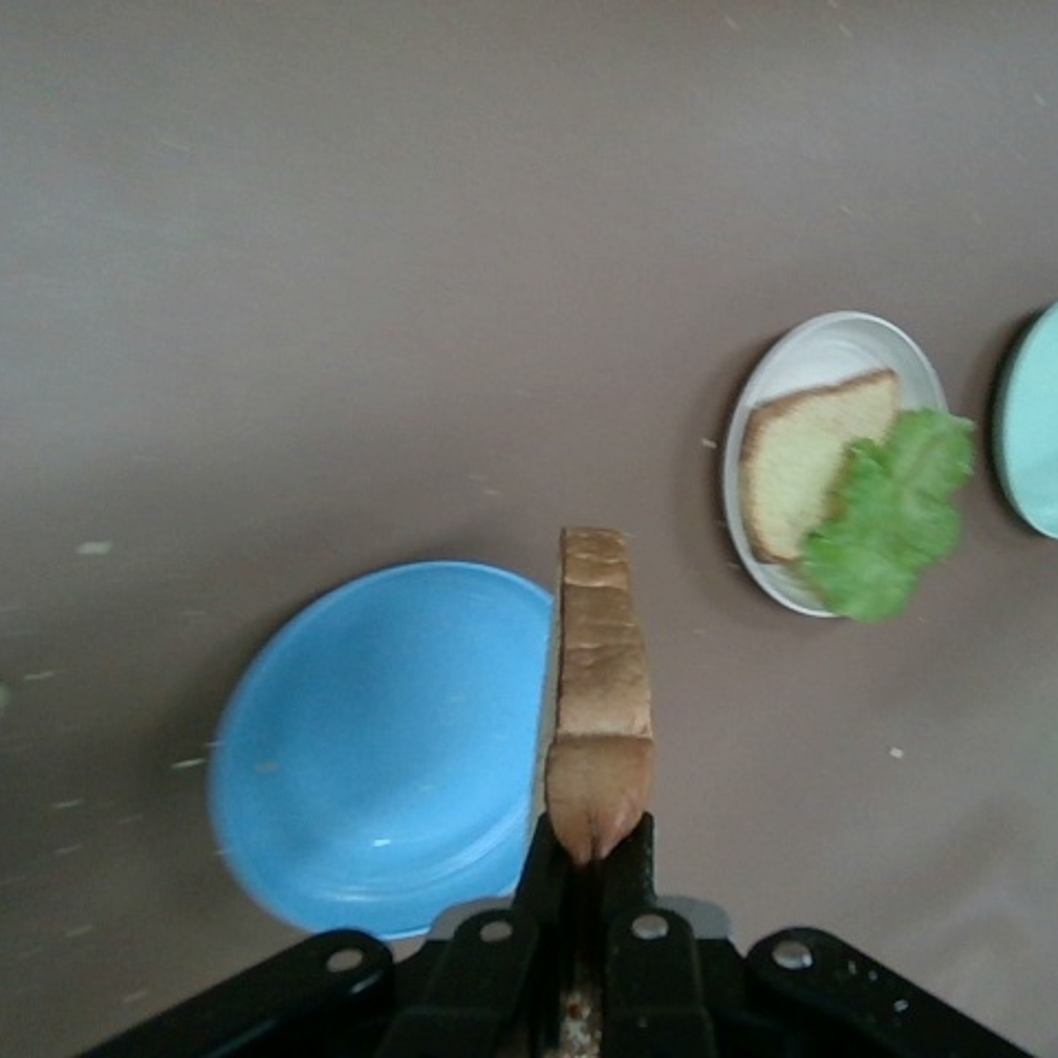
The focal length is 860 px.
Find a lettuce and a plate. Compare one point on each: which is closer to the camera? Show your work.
Lettuce: at (891, 527), depth ≈ 57.1 cm
Plate: at (371, 765), depth ≈ 43.5 cm
Depths: 43.5 < 57.1
Closer to the camera: plate
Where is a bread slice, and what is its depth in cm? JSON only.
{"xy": [799, 439], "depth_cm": 53.4}
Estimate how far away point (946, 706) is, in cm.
70.2
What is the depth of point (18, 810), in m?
0.357
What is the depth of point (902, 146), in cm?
57.8
